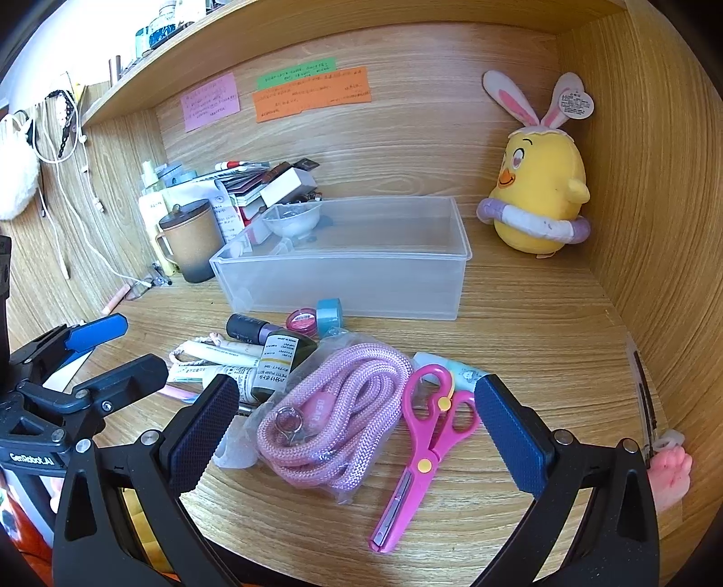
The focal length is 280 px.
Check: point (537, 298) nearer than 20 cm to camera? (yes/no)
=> no
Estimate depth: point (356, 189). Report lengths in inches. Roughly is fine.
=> That's 18 in.
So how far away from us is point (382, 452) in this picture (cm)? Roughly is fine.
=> It's about 17 cm away.
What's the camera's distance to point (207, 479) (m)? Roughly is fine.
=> It's roughly 0.16 m from the lens.
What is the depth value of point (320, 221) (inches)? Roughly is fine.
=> 15 in or so.
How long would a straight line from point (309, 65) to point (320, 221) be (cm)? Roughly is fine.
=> My estimate is 28 cm.
